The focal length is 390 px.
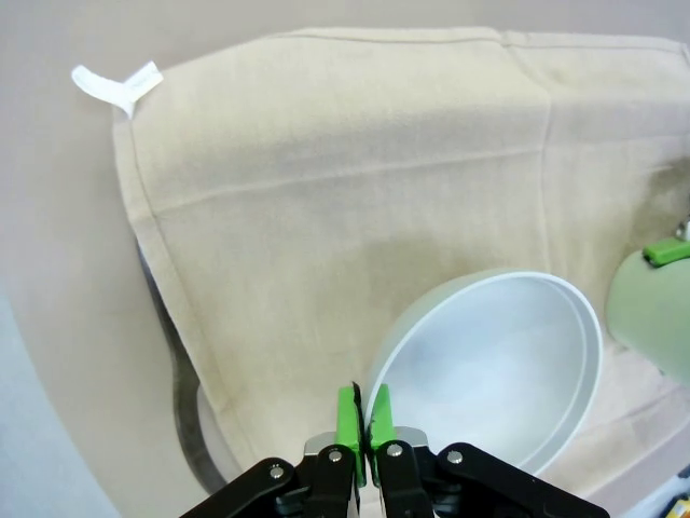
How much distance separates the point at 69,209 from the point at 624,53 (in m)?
0.383

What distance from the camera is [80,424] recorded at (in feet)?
0.622

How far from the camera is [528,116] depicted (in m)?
0.191

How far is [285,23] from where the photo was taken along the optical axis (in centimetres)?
16.6

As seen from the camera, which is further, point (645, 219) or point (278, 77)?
point (645, 219)

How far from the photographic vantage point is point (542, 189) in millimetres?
202

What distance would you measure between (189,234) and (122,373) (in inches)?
3.51

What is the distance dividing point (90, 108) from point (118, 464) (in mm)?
209

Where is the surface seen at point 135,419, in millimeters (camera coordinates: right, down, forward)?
(-118, 88, 195)

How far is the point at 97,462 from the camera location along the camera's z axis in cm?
19.7

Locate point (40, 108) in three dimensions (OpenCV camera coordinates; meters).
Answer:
(-0.155, -0.083, 0.149)

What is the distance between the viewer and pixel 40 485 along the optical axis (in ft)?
0.635

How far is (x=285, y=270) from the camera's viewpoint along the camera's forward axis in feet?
0.614

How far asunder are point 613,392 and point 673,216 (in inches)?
6.07

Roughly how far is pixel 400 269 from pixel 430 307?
0.067 metres

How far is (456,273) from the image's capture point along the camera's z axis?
20.5cm

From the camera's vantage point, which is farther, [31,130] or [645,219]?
[645,219]

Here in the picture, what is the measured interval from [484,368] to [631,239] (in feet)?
0.560

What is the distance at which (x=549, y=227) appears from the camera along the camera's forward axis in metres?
0.209

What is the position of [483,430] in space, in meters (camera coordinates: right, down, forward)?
(0.071, 0.079, 0.171)

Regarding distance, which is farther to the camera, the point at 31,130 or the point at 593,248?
the point at 593,248
